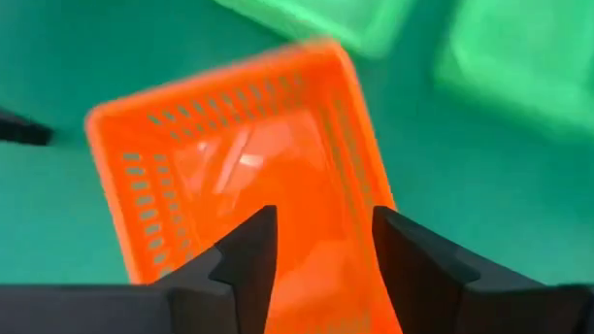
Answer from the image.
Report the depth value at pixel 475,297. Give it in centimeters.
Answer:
Approximately 5.4cm.
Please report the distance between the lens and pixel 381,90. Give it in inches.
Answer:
Approximately 7.8in.
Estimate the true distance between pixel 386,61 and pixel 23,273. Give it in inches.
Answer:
Approximately 9.9in.
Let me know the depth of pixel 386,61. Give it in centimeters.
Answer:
Approximately 19.9cm.
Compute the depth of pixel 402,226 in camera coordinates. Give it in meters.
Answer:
Approximately 0.086m.
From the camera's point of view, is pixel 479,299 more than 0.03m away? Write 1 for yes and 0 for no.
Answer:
1
